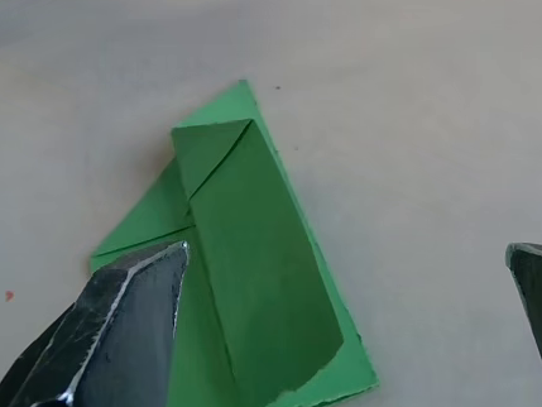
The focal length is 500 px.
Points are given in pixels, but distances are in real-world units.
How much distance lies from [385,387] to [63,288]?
0.357 feet

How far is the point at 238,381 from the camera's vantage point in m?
0.139

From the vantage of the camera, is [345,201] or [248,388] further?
[345,201]

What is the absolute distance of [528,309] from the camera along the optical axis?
0.093 metres

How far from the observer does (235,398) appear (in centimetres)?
13.7

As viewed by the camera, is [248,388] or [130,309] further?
[248,388]

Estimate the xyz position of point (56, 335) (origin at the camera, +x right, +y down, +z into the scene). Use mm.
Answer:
(-29, 18, 69)

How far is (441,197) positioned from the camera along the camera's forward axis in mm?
166

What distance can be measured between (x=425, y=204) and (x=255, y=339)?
0.073 meters

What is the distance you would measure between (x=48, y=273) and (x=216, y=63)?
11.9 cm

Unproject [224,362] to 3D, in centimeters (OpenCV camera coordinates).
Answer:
(-1.3, 4.6, 14.5)

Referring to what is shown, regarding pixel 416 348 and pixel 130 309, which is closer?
pixel 130 309

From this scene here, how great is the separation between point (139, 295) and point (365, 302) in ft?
0.281

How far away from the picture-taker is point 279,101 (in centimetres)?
21.0

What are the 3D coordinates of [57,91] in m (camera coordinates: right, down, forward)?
(-0.099, -0.052, 0.239)

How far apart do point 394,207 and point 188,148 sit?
78mm

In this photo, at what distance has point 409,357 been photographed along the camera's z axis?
13.4cm

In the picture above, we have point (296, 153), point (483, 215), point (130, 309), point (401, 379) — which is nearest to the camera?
point (130, 309)

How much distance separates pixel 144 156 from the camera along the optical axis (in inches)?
8.04

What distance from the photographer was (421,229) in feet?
0.523

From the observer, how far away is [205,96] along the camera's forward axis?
0.222m

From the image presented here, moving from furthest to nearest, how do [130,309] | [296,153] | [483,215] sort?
1. [296,153]
2. [483,215]
3. [130,309]

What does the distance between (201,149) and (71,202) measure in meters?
0.055
